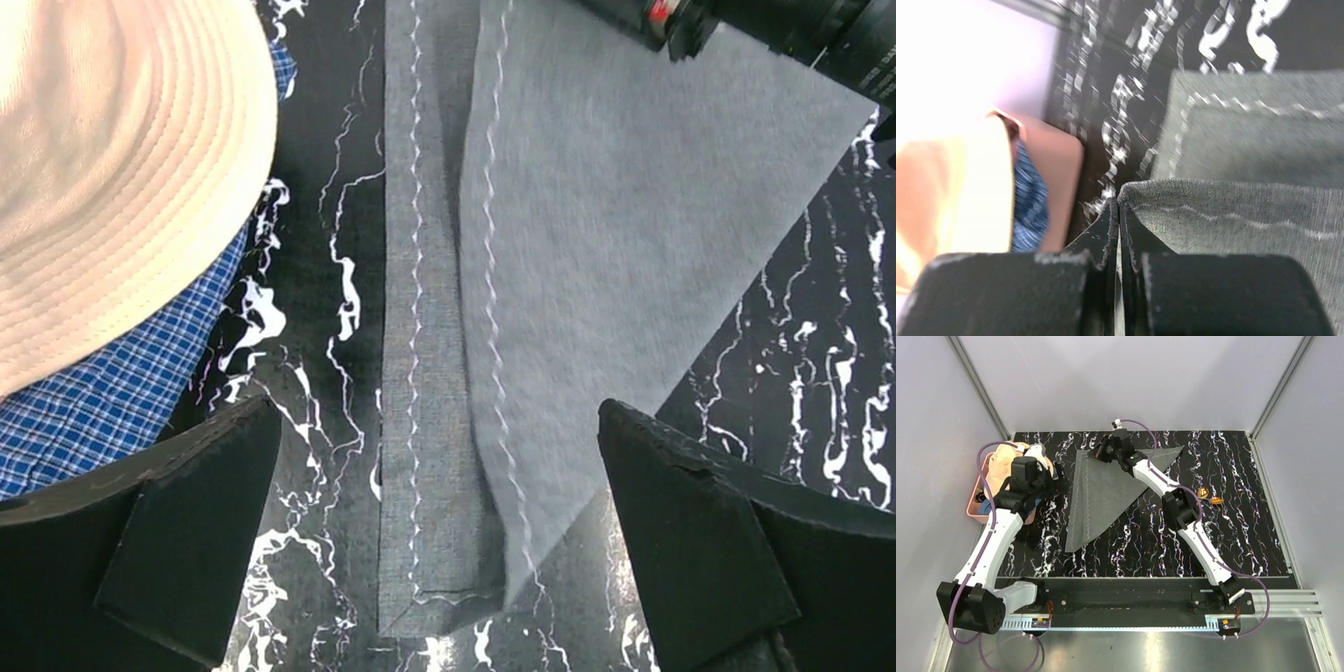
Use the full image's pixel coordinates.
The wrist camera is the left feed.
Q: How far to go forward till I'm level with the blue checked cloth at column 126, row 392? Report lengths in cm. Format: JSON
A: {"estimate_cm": 4.1}
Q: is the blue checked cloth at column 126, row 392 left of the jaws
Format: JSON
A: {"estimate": true}
